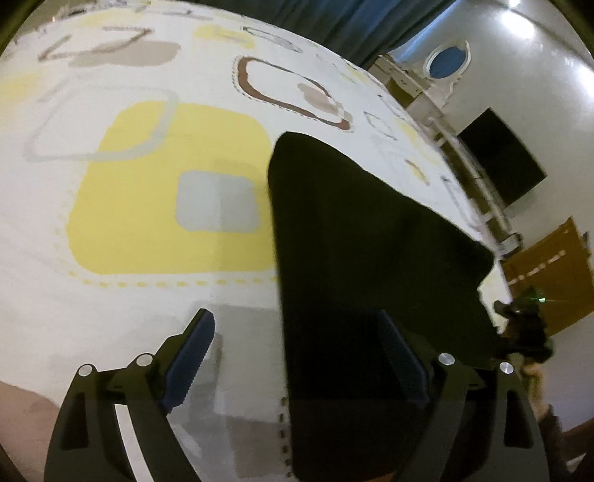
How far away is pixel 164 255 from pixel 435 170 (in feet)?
2.639

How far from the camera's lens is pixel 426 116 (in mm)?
1935

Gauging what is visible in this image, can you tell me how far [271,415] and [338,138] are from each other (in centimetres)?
36.1

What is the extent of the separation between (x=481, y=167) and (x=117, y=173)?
88.34 inches

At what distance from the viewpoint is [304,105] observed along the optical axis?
13.79 inches

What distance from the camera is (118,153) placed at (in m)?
0.134

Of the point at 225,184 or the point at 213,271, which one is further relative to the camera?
the point at 225,184

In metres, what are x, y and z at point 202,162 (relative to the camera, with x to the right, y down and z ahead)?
(-0.077, -0.065, 0.175)

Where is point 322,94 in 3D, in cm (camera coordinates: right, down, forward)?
(5.5, -31.7, 43.7)

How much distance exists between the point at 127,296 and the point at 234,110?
0.765 ft

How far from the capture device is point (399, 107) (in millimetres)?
1040

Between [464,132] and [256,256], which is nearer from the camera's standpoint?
[256,256]

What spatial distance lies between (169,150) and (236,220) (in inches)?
3.37

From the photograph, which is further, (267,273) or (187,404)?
(267,273)

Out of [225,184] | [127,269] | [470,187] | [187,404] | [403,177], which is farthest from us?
[470,187]

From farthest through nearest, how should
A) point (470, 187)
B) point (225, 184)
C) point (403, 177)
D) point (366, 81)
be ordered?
point (470, 187) > point (366, 81) > point (403, 177) > point (225, 184)

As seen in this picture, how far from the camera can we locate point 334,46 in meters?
2.165

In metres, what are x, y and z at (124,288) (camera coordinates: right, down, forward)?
(-0.091, 0.024, 0.099)

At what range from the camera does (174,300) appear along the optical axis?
112 mm

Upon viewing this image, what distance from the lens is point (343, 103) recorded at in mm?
483

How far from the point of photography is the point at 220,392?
0.096 metres

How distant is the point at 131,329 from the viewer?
0.298 ft

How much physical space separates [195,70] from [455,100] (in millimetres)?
2738
